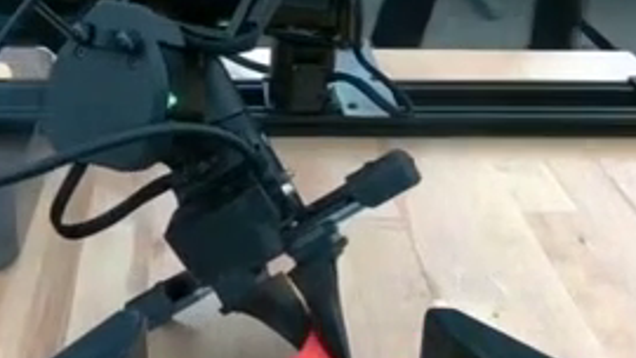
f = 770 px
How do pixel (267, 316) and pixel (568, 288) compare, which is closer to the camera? pixel (267, 316)
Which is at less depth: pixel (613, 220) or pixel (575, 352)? pixel (575, 352)
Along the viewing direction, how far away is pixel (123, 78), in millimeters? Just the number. 333
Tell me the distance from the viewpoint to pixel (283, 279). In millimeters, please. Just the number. 423
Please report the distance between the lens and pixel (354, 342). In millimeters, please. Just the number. 460
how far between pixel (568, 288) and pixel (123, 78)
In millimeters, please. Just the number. 333
